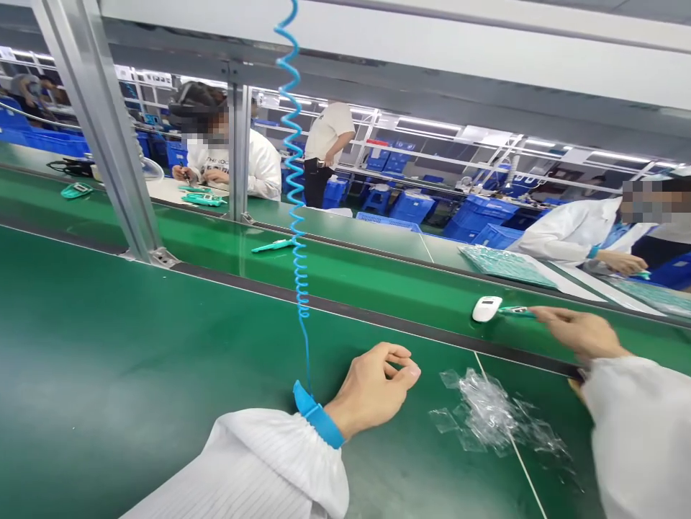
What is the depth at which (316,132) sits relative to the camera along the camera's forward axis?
186.1 cm

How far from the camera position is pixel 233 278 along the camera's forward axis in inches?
17.53

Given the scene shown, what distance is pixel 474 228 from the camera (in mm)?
3064

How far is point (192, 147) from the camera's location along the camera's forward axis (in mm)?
923

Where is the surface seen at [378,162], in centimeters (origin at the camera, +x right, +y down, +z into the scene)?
(79.4, -316.2, 565.4)

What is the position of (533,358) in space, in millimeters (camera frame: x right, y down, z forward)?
(346, 243, 463)

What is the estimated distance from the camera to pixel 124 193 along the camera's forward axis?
31.0cm

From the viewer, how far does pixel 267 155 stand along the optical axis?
36.36 inches

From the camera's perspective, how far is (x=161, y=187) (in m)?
0.79

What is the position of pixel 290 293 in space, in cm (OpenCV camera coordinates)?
(-11.2, 9.0, 44.0)

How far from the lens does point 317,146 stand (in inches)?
74.58

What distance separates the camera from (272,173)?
0.97 m

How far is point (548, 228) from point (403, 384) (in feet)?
3.93
